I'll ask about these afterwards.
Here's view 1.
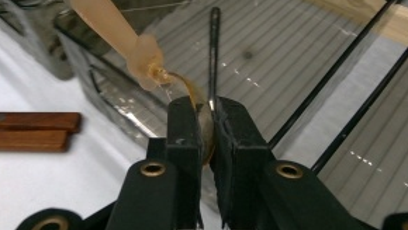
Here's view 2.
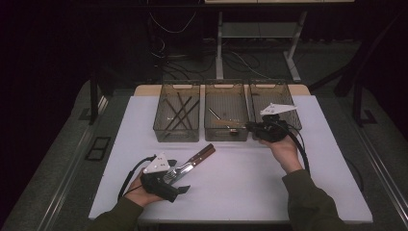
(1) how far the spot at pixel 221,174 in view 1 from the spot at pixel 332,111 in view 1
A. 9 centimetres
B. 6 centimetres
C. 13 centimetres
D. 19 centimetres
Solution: D
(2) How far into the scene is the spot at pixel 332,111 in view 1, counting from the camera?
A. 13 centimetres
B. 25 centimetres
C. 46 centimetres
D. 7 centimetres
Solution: B
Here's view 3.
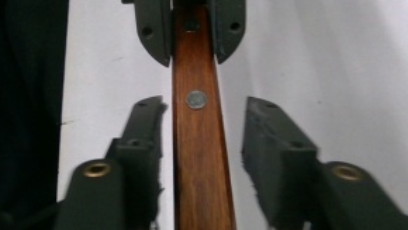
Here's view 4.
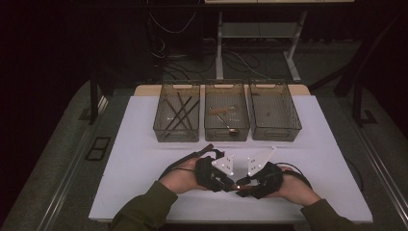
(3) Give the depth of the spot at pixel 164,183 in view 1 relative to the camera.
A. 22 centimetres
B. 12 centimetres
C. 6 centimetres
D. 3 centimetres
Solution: C
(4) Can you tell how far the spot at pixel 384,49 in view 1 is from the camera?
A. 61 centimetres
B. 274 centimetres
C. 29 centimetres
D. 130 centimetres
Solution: C
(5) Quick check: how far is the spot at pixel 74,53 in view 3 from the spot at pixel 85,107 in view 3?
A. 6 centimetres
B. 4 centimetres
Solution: B
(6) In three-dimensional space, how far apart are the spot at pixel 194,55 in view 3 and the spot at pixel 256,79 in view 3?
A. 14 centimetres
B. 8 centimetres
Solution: B
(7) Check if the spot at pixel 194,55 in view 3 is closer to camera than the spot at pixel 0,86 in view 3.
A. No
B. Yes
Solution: B
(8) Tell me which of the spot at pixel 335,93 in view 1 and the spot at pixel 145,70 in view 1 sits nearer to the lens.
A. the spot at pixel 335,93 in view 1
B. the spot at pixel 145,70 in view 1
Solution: B
